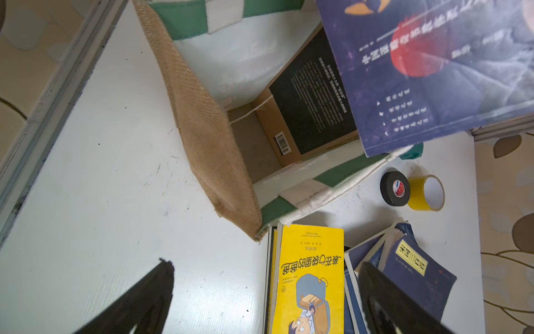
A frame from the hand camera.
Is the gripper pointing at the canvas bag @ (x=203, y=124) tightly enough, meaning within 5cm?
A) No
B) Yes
A)

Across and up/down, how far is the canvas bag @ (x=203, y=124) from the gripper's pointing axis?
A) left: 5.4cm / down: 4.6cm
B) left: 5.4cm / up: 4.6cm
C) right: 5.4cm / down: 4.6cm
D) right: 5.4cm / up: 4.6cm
B)

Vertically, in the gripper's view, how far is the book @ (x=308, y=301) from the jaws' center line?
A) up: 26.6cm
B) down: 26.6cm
B)

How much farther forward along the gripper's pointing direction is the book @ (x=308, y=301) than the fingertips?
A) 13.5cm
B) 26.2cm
A)

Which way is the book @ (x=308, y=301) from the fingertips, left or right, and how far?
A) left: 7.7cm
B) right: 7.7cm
B)

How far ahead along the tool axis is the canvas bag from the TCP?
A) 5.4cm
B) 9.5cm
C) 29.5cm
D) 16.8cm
B)

